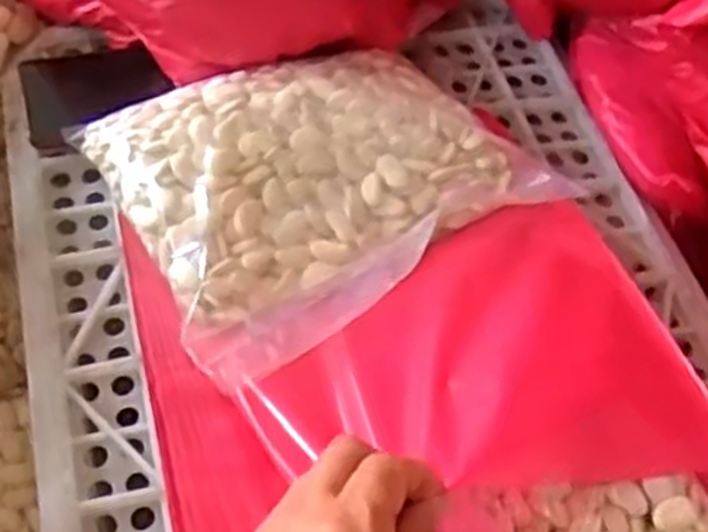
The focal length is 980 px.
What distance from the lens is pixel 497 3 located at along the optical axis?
777mm

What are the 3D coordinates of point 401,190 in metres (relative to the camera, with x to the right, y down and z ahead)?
(0.029, -0.045, 0.592)

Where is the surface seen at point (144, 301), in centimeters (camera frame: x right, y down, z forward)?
(-11.9, 2.0, 55.6)

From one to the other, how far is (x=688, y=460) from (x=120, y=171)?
354 millimetres

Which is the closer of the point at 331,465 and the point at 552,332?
the point at 331,465

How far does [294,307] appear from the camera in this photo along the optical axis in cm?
52.8

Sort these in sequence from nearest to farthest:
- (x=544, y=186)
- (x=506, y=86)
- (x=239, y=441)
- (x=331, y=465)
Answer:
(x=331, y=465) → (x=239, y=441) → (x=544, y=186) → (x=506, y=86)

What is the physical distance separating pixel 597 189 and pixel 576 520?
28.3cm

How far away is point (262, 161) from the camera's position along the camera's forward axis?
0.582 meters

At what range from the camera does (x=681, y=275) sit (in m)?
0.622

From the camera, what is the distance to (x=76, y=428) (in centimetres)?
52.5

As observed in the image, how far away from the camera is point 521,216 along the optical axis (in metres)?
0.584

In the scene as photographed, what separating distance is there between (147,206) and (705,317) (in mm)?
342

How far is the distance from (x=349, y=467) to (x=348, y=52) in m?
0.353

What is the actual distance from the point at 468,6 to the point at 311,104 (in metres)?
0.228

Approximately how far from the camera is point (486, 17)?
77.1 centimetres

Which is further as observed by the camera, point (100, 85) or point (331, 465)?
point (100, 85)

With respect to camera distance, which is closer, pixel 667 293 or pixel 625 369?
pixel 625 369

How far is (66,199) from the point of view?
618 millimetres

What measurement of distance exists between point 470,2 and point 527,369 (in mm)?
376

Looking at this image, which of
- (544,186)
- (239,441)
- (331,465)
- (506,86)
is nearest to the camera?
(331,465)

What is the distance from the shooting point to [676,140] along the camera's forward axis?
689 mm

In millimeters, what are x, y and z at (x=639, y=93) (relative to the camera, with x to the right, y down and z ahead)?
(196, -118, 685)
